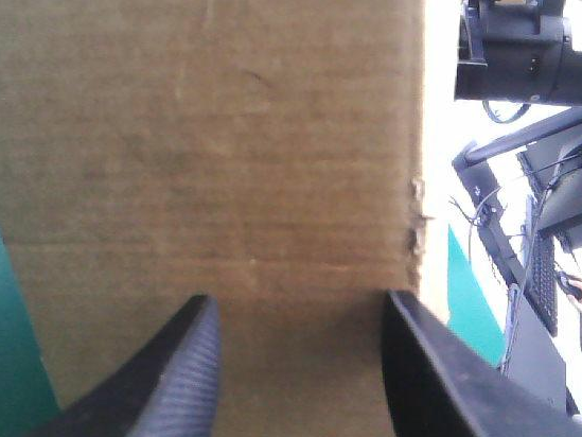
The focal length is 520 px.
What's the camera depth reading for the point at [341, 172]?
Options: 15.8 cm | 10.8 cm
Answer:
10.8 cm
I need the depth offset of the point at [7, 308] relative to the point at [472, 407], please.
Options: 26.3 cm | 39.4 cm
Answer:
26.3 cm
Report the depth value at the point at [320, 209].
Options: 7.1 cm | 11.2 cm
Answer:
11.2 cm
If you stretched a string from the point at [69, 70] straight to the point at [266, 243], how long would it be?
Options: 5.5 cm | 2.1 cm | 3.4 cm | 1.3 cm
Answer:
5.5 cm
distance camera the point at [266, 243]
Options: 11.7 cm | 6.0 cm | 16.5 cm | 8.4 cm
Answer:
11.7 cm
